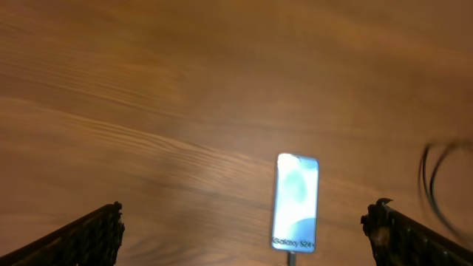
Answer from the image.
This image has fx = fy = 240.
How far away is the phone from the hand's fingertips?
34.9 centimetres
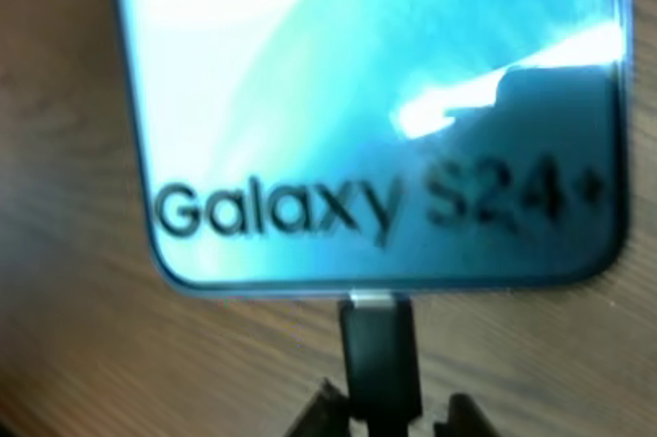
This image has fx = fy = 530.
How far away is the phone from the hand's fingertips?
5.9 centimetres
